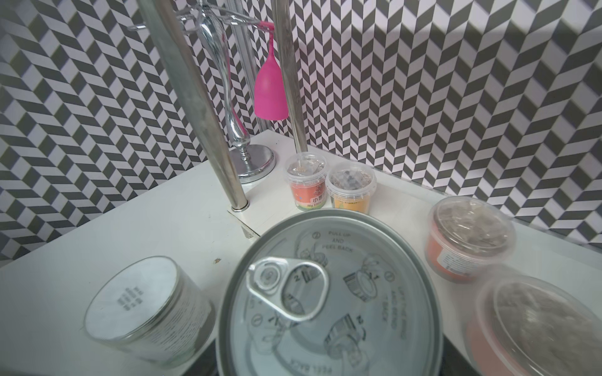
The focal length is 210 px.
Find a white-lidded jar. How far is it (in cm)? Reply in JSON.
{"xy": [149, 314], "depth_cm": 20.3}
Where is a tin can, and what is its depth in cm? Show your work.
Position in the image: (331, 306)
Opposite edges: (226, 292), (435, 292)
Size in pixels = 435 − 226 = 209 px
True size ≈ 7.5 cm
Depth = focal length × true size ÷ size in pixels = 210 × 7.5 ÷ 209 = 7.5 cm
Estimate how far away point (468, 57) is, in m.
0.318
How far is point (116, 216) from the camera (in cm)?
45.4
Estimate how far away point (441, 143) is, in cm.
40.4
